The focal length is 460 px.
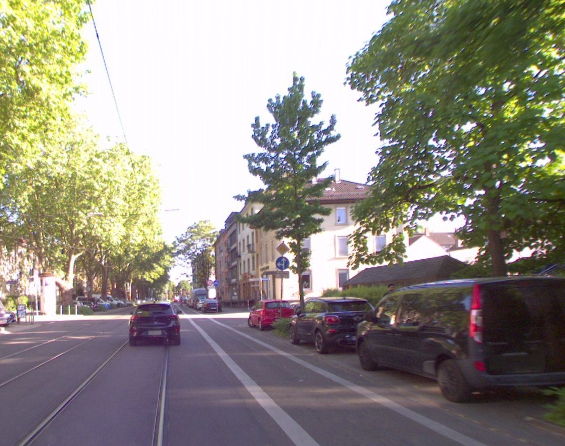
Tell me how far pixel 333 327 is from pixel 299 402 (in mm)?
6223

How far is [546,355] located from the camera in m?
7.19

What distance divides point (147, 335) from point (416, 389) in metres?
8.18

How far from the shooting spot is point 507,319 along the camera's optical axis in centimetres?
718

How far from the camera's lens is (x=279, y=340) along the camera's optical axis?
1708 cm

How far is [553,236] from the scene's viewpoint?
2181cm

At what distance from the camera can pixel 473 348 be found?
704 centimetres

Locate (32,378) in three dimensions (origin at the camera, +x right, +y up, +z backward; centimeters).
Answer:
(-486, -296, -789)

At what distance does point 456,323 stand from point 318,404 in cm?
231

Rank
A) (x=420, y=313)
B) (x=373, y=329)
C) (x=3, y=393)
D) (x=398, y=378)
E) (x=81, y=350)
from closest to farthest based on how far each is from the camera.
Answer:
(x=3, y=393), (x=420, y=313), (x=398, y=378), (x=373, y=329), (x=81, y=350)

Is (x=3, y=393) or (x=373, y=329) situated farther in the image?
(x=373, y=329)

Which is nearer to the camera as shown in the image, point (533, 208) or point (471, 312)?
point (471, 312)

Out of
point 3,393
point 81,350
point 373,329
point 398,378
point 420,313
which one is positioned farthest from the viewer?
point 81,350

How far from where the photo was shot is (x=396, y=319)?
8908mm

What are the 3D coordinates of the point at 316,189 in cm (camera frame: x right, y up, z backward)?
(107, 122, -1907)

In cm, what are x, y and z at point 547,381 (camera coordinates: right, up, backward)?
(344, -216, -707)

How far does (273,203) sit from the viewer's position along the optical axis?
64.9 feet

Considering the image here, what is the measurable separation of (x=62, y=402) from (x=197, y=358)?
5295mm

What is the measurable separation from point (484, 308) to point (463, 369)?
2.92 feet

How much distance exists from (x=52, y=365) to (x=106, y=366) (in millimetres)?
1364

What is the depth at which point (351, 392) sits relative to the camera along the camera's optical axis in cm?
778

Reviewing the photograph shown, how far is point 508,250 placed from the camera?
2063 cm
